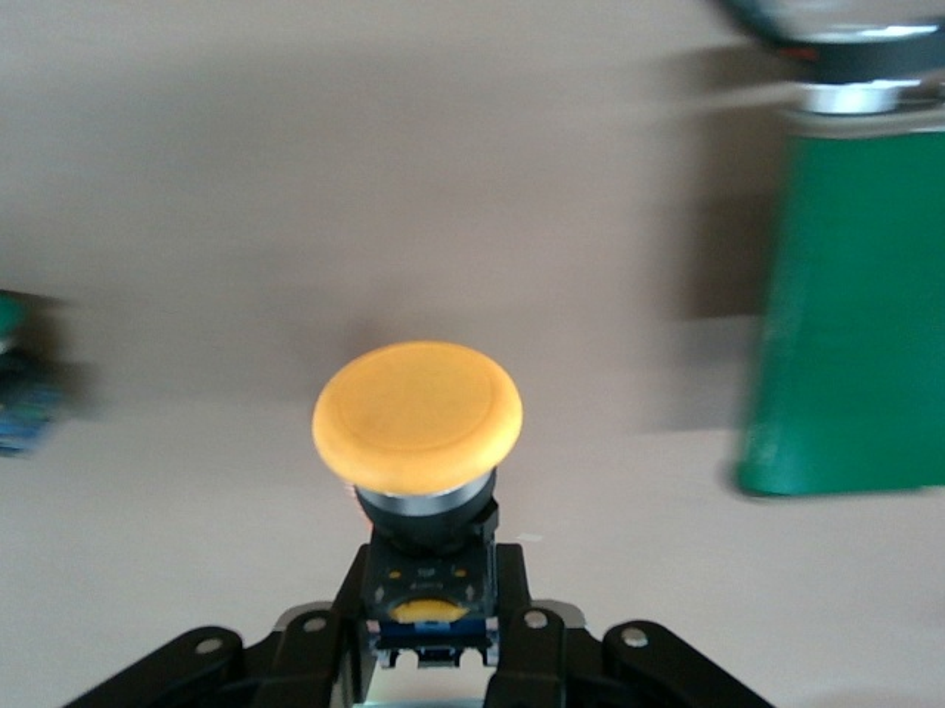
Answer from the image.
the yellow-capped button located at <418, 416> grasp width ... 0.041 m.
